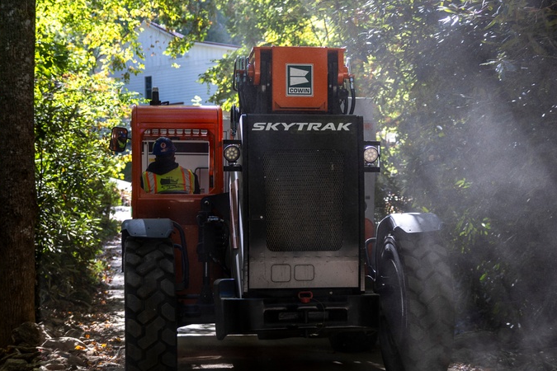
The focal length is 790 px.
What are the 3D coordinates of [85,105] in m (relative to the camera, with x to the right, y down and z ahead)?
(-3.28, -1.35, 13.67)

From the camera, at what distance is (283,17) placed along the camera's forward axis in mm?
17725

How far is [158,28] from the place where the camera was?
36.7m

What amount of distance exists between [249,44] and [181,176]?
13353 mm

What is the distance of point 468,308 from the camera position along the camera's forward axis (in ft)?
32.1

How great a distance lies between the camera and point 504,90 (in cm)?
764

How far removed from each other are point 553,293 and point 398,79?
361 cm

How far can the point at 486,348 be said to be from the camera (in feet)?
29.0

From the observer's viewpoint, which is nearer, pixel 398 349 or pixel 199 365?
pixel 398 349

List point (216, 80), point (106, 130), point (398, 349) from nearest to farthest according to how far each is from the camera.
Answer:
point (398, 349), point (106, 130), point (216, 80)

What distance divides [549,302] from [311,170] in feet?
10.1

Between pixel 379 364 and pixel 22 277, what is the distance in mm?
3812

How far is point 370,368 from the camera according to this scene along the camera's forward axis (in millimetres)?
8180

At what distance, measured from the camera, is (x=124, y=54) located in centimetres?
2251

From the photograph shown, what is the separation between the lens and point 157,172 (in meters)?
8.31

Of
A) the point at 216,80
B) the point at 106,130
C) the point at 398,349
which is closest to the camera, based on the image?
the point at 398,349

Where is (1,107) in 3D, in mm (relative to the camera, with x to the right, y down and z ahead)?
(-2706, -759, 7887)

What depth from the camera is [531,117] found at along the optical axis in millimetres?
7553

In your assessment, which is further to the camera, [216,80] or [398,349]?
[216,80]

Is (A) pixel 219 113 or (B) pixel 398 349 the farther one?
(A) pixel 219 113

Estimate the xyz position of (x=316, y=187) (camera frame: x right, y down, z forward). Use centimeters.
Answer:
(32, 2, 663)

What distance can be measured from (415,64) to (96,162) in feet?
21.3

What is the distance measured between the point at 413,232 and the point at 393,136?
608 centimetres
